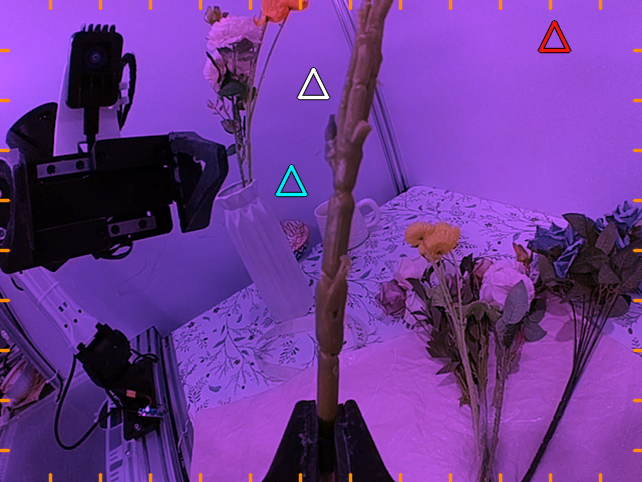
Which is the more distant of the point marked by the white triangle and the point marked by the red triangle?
The point marked by the white triangle.
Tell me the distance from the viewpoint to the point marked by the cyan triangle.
78.3cm.
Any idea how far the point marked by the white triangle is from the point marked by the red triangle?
52.7cm.
